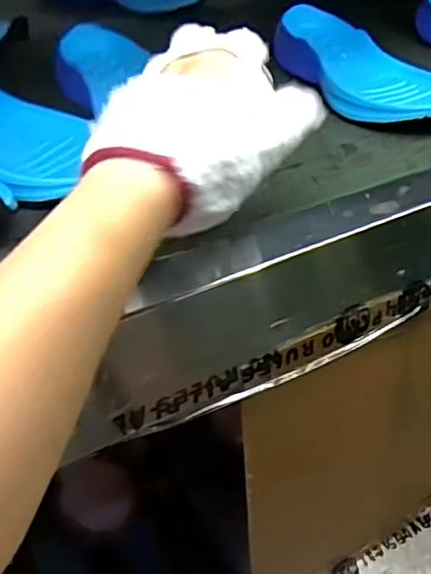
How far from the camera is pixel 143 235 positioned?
0.922 ft

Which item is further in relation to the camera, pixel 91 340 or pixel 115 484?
pixel 115 484

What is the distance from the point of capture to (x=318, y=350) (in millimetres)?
443

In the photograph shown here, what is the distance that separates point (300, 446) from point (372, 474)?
0.412ft

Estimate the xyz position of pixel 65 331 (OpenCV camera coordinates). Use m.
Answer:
(-0.060, 0.019, 0.257)

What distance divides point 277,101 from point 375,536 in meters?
0.504

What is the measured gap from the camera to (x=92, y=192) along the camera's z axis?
0.927ft

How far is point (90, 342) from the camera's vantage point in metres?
0.269

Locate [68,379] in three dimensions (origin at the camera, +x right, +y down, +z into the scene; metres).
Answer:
(-0.060, 0.039, 0.261)

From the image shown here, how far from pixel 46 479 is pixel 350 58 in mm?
504

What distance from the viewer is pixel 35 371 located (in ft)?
0.810

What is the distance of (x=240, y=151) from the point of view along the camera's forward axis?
307 millimetres

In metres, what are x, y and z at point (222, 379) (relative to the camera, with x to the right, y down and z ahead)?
(0.005, 0.064, 0.413)

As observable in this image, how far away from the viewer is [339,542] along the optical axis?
60.5cm

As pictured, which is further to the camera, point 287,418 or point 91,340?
point 287,418

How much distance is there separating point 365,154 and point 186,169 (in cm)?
26.3

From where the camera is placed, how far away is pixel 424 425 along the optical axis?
578mm

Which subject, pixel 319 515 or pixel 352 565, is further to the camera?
pixel 352 565

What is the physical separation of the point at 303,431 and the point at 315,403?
0.089 feet

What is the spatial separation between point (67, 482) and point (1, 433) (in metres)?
0.521

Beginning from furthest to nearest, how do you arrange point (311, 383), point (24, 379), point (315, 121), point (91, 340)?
point (311, 383) → point (315, 121) → point (91, 340) → point (24, 379)

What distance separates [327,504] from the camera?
1.859ft

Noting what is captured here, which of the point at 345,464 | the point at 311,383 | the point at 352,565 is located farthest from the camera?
the point at 352,565
